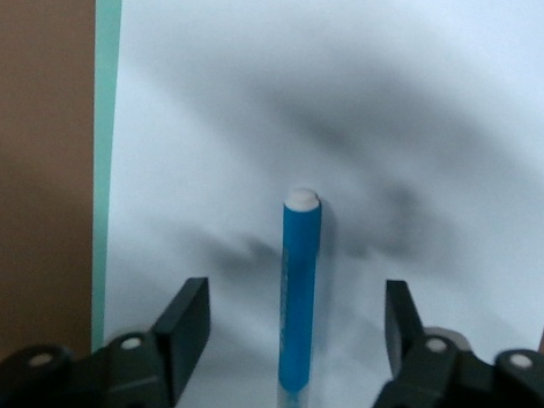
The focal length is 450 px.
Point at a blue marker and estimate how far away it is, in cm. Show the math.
Location: (298, 292)
Edges: (280, 301), (315, 302)
Size in pixels = √((315 − 280)² + (302 − 301)²) = 35 px
Physical size ≈ 1.6 cm
Distance from the camera = focal length × physical size / size in pixels = 450 × 1.6 / 35 = 20.6 cm
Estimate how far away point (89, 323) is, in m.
0.23
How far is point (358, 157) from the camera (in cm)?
19.7
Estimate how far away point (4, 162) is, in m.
0.22
